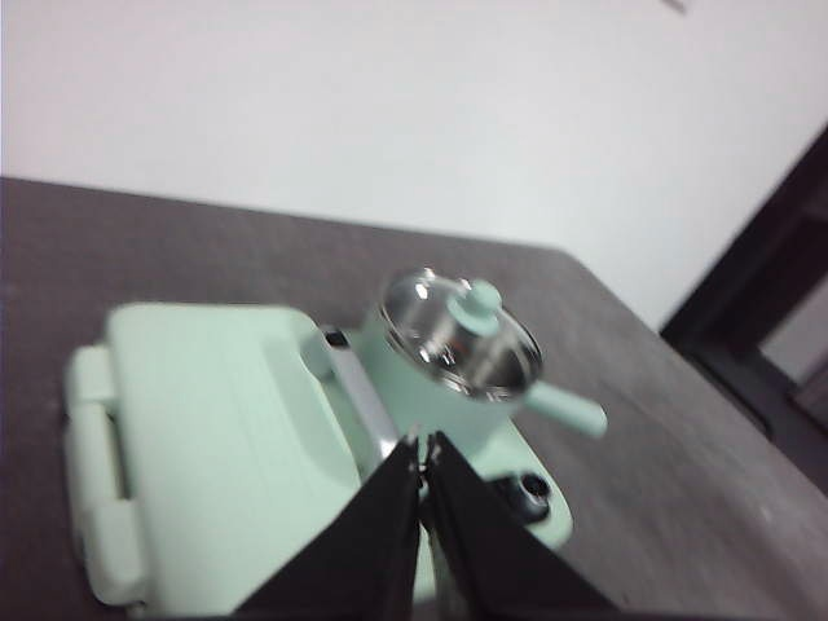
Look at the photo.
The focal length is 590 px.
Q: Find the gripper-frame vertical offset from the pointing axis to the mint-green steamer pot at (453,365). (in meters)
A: 0.142 m down
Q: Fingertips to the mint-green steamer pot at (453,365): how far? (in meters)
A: approximately 0.365 m
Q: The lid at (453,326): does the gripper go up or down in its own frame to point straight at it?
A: down
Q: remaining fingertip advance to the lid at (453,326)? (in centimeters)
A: approximately 35.0 cm
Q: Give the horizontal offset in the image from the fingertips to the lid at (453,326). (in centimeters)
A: 2.4 cm right
